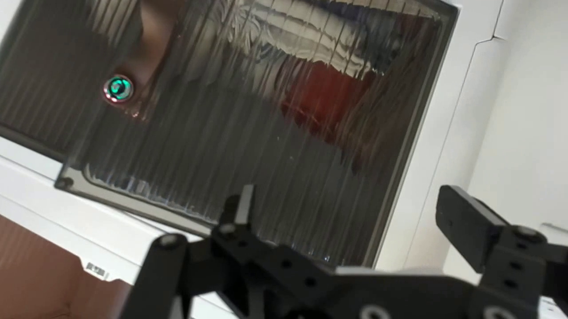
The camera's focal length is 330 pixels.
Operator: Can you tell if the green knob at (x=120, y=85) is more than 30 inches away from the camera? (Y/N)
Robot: N.
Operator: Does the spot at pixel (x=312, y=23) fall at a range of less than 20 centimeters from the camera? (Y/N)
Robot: N.
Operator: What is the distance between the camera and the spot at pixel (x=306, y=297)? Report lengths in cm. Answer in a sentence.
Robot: The spot at pixel (x=306, y=297) has a depth from the camera of 8.0 centimeters.
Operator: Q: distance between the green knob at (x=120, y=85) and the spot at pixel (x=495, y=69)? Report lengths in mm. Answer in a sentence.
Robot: A straight line from the green knob at (x=120, y=85) to the spot at pixel (x=495, y=69) would be 297 millimeters long.
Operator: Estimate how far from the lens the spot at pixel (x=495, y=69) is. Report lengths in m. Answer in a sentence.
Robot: Relative to the camera, the spot at pixel (x=495, y=69) sits at a depth of 0.235 meters.
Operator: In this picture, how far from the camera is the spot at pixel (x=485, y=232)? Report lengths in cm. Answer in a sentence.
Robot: The range from the camera to the spot at pixel (x=485, y=232) is 12.6 centimeters.
